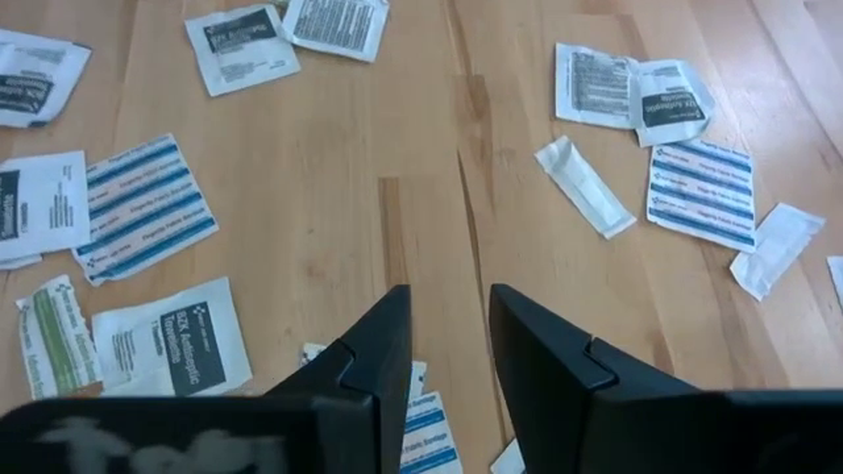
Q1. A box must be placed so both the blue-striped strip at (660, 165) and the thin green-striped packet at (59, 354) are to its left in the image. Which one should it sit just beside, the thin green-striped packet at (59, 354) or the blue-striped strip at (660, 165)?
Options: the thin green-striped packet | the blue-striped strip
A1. the blue-striped strip

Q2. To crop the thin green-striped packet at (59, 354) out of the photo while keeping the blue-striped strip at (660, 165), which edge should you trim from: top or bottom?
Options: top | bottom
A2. bottom

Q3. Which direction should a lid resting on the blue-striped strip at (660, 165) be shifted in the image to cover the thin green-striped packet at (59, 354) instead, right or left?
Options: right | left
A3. left

